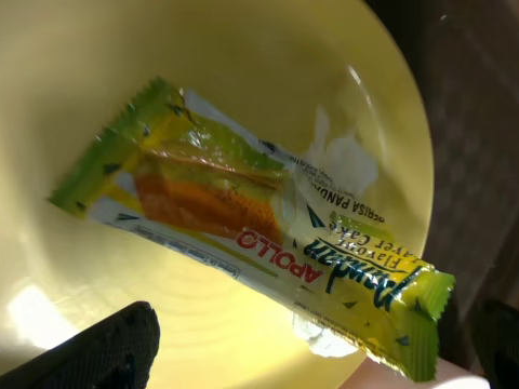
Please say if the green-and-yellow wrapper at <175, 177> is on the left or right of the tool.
Left
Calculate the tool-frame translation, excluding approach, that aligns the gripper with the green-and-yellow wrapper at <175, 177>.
Left by 1.7 inches / up by 1.1 inches
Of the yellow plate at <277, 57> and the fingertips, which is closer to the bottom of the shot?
The fingertips
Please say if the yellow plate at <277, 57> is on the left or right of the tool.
Left
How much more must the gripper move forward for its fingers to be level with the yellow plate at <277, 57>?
Roughly 2.5 inches
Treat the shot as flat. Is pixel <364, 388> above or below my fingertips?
Below
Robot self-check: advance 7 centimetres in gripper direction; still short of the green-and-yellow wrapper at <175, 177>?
Nope
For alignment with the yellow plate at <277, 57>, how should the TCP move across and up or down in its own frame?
Left by 0.5 inches / up by 2.4 inches
